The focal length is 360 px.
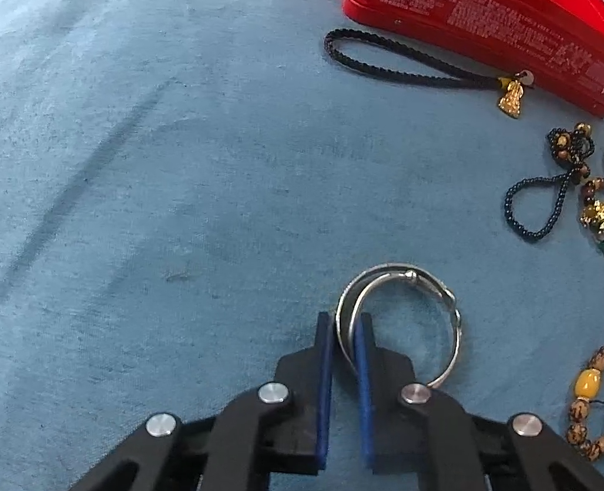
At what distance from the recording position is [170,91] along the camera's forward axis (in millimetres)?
148

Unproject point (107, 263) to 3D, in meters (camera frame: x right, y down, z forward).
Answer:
(-0.073, 0.007, 0.121)

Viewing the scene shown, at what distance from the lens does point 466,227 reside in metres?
0.152

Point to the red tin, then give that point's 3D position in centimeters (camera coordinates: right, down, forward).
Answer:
(489, 4), at (10.6, -14.3, 15.7)

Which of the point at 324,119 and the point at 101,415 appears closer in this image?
the point at 101,415

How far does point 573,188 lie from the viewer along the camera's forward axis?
0.584 feet

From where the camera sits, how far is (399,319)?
13.3cm

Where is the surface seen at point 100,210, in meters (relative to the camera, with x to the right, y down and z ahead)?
(-0.080, -0.013, 0.126)

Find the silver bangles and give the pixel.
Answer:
(401,322)

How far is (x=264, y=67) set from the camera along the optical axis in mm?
161

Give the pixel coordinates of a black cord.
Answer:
[389,63]

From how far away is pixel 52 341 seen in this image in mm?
108

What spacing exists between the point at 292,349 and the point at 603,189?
23.5 centimetres

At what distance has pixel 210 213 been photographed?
0.134m

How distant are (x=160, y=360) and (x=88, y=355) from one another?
0.093ft

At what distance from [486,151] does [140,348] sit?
0.186 metres

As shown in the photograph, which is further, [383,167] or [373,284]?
[383,167]

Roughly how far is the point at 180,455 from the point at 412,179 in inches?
5.46

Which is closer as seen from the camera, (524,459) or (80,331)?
(524,459)

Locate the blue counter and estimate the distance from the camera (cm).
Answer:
[107, 146], 13.4 cm

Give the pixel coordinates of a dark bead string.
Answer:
(542, 199)

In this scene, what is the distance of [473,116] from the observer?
0.581 feet
